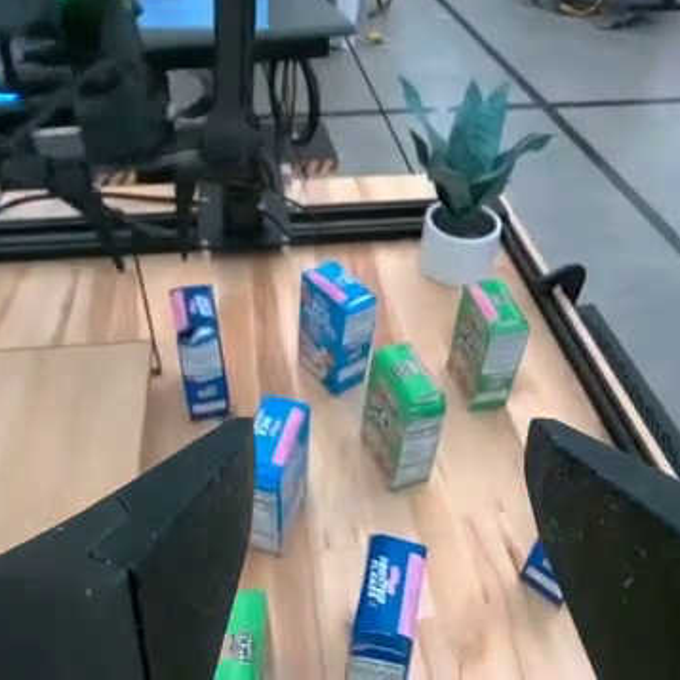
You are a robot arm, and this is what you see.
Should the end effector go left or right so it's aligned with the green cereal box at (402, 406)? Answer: Right, that's it.
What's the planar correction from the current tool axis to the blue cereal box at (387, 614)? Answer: It's 0.8 in right and 9.2 in down.
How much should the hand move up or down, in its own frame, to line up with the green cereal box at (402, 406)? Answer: Move 7.0 in down.
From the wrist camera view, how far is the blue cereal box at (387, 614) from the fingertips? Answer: That's about 12.2 in.
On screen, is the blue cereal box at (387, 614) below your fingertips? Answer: Yes.
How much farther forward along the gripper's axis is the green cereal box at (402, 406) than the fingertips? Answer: Something like 14.6 in.
